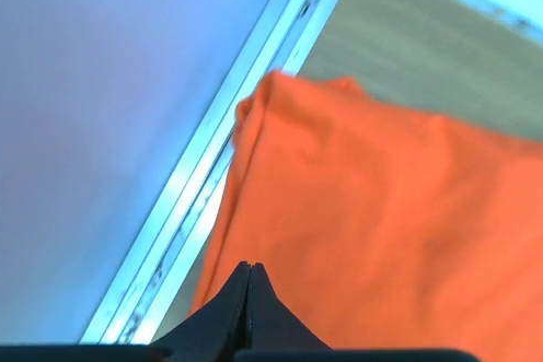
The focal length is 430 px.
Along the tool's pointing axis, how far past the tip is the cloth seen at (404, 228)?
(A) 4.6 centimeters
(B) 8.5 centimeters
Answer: (B)
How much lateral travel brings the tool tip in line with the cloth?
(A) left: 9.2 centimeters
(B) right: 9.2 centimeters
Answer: (B)
